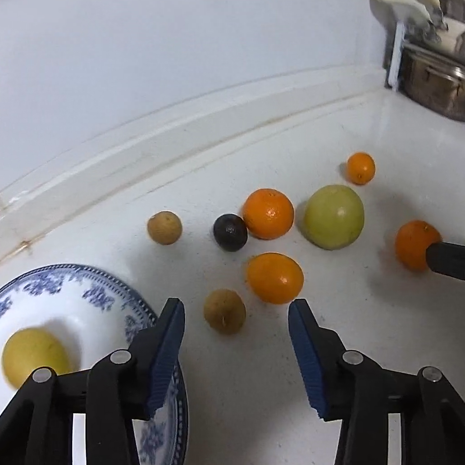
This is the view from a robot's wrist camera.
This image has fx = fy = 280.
the big green fruit @ x=333, y=224 distance from lens - 187 millimeters
the dark purple fruit @ x=230, y=230 width across - 25 millimeters
the small orange fruit @ x=275, y=277 measured width - 36 millimeters
camera depth of the blue-and-white plate @ x=85, y=306 - 175 millimeters
